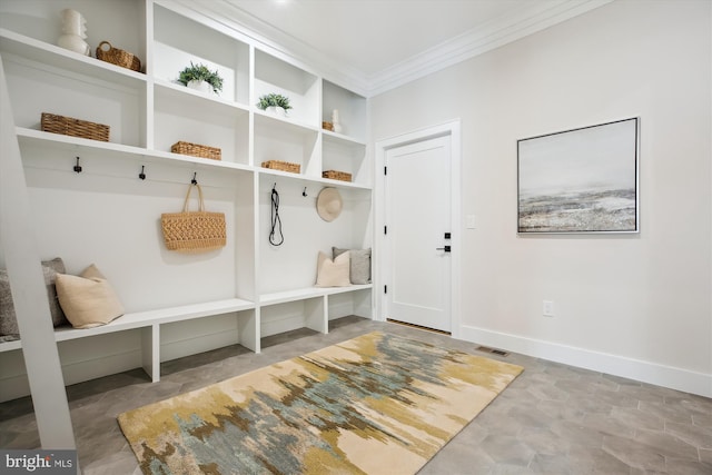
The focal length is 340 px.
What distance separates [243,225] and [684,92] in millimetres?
3362

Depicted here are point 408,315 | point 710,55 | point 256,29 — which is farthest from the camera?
point 408,315

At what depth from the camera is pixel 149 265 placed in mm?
2619

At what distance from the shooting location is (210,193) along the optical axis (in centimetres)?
296

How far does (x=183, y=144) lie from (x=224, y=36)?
123 cm

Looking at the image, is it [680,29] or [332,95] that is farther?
[332,95]

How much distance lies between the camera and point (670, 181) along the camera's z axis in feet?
7.30

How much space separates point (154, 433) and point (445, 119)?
3.38 meters

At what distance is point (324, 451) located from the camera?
156cm

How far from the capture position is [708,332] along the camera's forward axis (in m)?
2.11

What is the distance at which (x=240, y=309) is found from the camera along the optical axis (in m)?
2.80

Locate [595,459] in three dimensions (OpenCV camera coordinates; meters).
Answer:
(1.08, 1.00, 1.52)

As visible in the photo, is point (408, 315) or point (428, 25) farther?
point (408, 315)

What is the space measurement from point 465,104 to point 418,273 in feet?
5.82

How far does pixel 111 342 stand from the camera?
2461 mm

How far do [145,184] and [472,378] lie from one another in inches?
111

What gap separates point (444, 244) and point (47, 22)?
3506mm

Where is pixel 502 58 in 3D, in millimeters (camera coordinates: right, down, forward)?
(1312, -1607, 3016)

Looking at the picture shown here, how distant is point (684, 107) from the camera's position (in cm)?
218

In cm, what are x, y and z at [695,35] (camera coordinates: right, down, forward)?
(216, -129, 214)

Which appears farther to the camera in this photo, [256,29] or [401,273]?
[401,273]

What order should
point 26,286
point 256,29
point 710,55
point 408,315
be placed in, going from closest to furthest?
point 26,286 < point 710,55 < point 256,29 < point 408,315

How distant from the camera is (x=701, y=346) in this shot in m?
2.13
